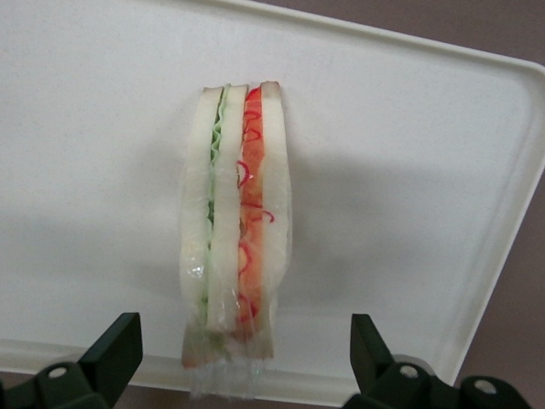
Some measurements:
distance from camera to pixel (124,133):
217 millimeters
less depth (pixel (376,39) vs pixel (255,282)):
pixel (255,282)
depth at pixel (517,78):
213 millimeters
